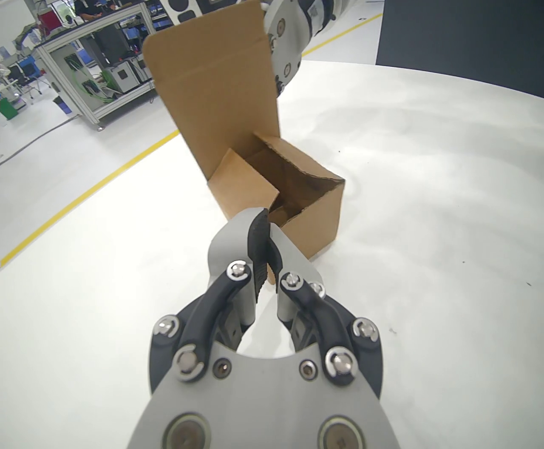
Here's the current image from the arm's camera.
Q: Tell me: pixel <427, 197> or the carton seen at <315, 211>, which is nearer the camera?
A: carton seen at <315, 211>
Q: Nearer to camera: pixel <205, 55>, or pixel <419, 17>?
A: pixel <205, 55>
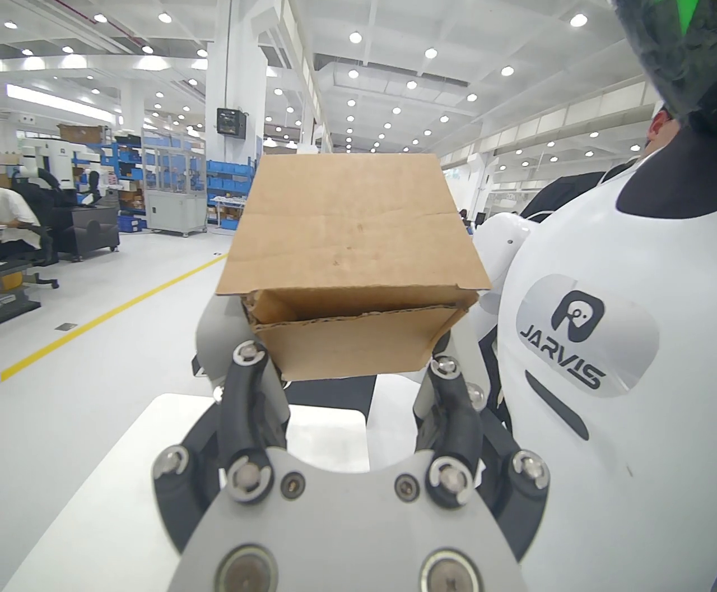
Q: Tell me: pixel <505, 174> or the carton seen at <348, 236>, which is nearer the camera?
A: carton seen at <348, 236>
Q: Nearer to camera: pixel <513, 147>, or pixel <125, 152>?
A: pixel <125, 152>
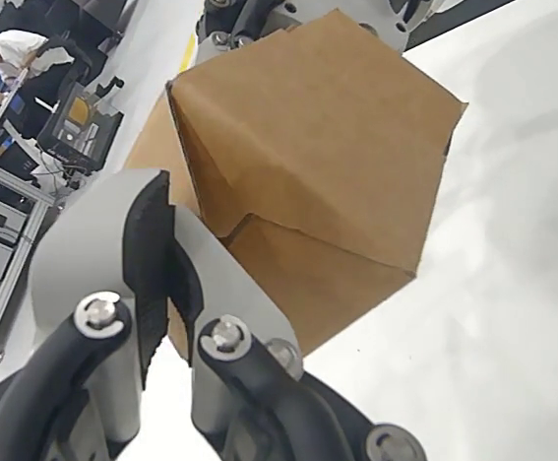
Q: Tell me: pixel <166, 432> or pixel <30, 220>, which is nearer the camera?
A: pixel <166, 432>
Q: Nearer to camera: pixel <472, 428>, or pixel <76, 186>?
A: pixel <472, 428>
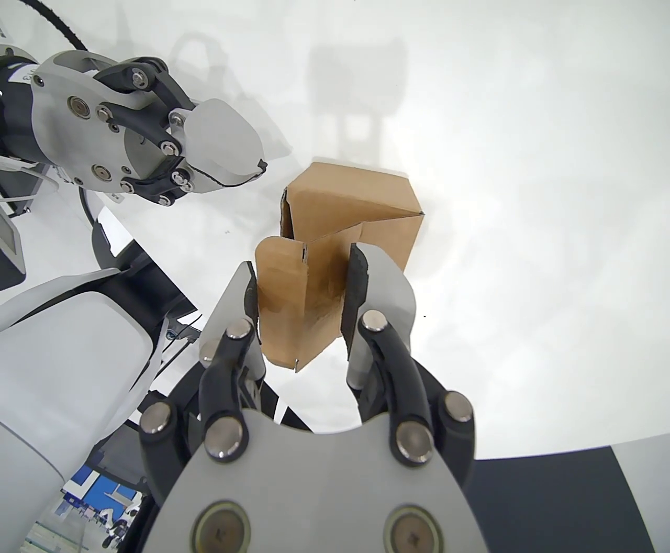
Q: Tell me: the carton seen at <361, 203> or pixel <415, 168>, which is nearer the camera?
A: carton seen at <361, 203>
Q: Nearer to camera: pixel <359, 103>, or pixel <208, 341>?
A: pixel <208, 341>
